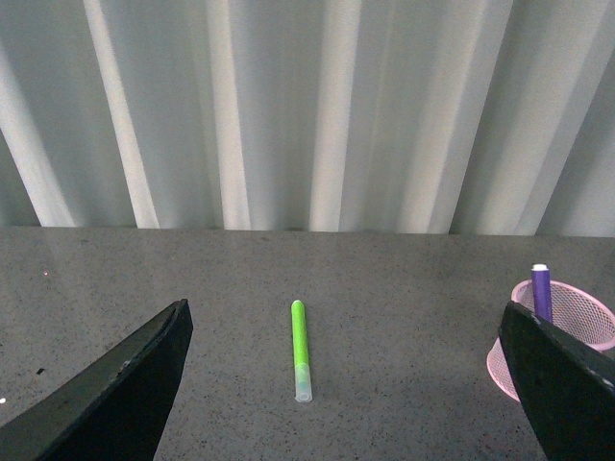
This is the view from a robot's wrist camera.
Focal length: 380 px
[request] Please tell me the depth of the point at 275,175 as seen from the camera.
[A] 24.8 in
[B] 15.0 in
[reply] A
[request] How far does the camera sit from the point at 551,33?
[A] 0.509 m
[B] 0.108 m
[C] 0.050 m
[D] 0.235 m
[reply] A
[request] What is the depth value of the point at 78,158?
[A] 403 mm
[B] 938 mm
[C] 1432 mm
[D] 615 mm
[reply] D
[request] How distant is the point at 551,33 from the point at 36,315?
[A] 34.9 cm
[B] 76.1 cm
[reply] B
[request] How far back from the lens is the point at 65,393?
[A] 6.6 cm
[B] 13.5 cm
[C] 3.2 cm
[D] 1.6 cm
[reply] A
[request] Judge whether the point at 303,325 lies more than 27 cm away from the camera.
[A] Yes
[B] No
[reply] A
